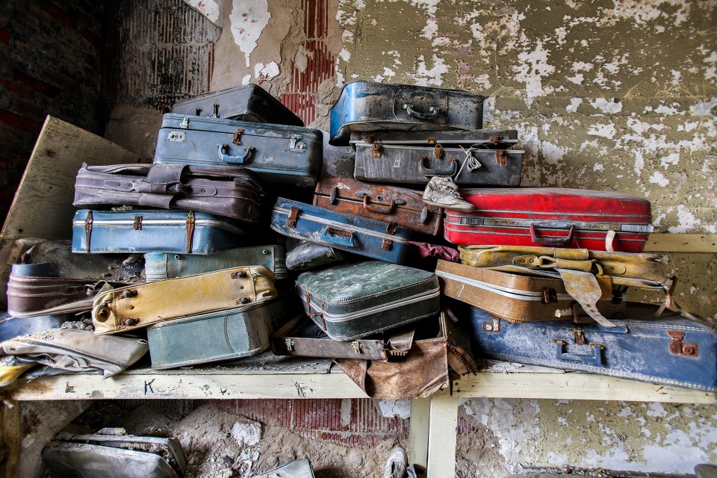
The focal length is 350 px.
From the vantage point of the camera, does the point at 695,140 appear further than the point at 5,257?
Yes

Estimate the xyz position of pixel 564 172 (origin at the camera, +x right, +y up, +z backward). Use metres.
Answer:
(1.31, 0.42, -2.20)

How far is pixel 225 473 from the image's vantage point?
79.7 inches

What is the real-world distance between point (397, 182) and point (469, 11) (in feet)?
4.66

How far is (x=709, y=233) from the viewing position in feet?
6.91

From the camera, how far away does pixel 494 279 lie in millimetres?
1337

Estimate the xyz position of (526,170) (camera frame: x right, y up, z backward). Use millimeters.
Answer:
(1075, 438, -2225)

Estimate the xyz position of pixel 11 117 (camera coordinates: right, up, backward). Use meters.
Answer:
(-1.90, 0.66, -1.90)

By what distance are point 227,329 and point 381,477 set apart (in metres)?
1.47

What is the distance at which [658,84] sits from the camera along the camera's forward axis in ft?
7.06

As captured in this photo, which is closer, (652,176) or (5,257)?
(5,257)

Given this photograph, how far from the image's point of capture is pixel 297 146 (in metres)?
1.69

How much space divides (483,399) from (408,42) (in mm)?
2363

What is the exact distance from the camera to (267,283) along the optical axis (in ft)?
4.72

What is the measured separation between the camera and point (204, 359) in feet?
4.62

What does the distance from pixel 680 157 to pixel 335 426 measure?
2759mm

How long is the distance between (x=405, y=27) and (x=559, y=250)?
69.9 inches

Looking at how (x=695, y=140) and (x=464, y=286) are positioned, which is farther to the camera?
(x=695, y=140)

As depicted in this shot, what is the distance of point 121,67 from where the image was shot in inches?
96.6

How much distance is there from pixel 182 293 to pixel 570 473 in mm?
2491

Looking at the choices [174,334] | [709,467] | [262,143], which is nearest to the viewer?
[174,334]

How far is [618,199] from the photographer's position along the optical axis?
1424 millimetres

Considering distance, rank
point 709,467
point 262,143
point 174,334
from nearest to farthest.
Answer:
1. point 174,334
2. point 262,143
3. point 709,467
